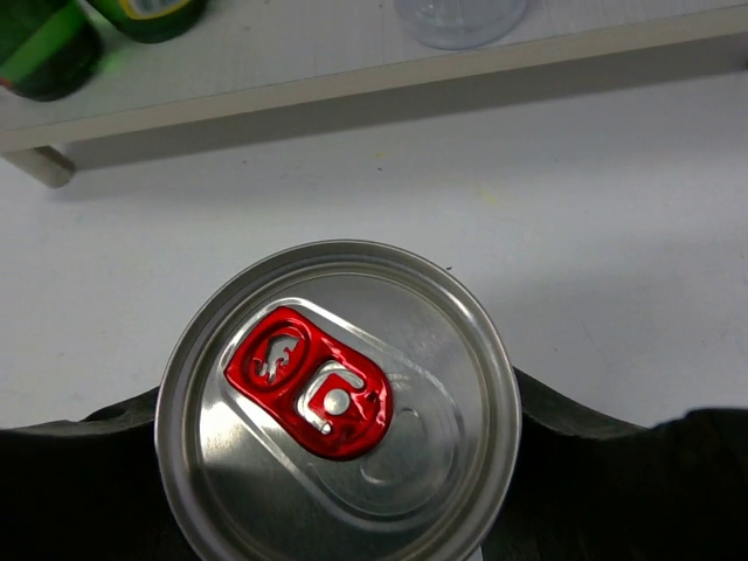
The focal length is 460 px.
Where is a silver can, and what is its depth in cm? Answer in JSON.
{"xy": [339, 414], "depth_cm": 6.8}
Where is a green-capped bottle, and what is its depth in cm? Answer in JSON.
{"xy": [50, 46], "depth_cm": 23.2}
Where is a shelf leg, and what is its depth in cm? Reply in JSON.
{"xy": [44, 164], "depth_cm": 30.4}
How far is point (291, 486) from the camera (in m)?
0.067
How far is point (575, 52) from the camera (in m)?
0.212
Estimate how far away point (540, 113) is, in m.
0.271
